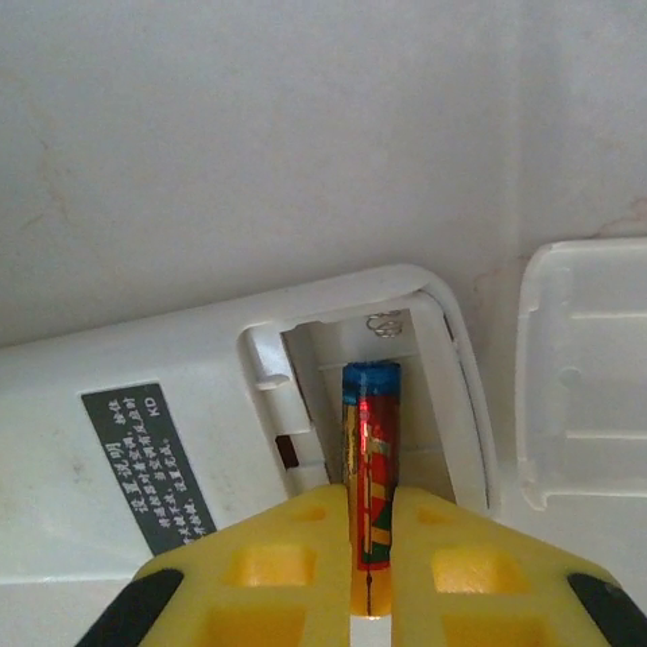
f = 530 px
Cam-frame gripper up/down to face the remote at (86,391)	up
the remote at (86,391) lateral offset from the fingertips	5 centimetres left
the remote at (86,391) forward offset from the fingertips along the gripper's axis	1 centimetre
